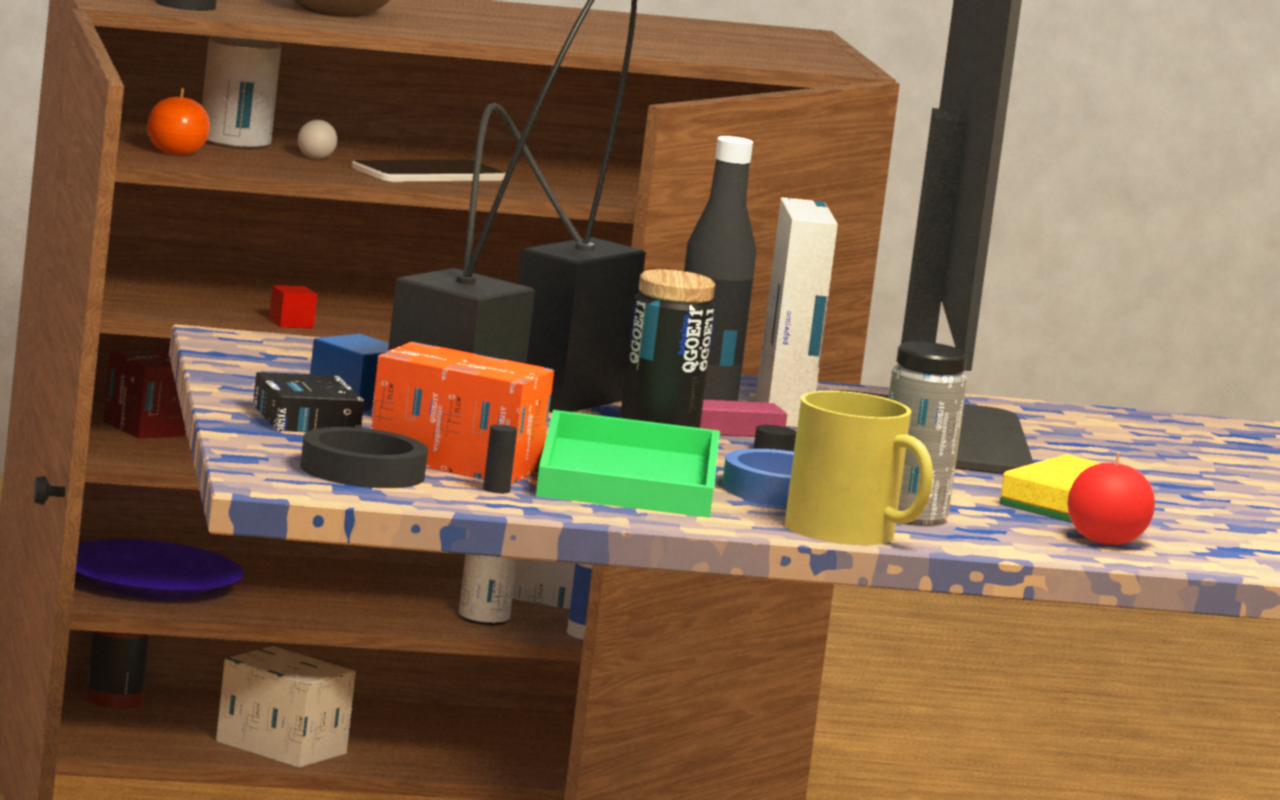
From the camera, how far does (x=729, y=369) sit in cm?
467.0

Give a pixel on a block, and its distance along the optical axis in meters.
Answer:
(740, 417), 4.584 meters

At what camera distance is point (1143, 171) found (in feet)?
22.563

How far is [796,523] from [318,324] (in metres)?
1.318

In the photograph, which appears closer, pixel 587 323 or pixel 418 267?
pixel 587 323

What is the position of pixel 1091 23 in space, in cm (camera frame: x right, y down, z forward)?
(56.5, -47.1, 681.8)

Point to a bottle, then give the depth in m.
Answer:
(726, 264), 4.644 m

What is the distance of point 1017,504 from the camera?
445.1 centimetres

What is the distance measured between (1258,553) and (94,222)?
1188mm

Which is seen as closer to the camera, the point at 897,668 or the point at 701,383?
the point at 701,383

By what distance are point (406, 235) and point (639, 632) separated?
2.034ft

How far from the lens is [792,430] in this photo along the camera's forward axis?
14.910 feet

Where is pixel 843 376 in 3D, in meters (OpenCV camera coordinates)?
(0.207, -0.024, 5.541)

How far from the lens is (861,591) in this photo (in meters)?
6.642

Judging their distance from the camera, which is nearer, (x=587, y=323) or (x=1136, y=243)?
(x=587, y=323)

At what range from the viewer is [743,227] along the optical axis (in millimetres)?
4651

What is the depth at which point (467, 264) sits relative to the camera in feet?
14.681

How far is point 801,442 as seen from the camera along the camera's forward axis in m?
4.273

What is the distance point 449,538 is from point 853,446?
324 mm
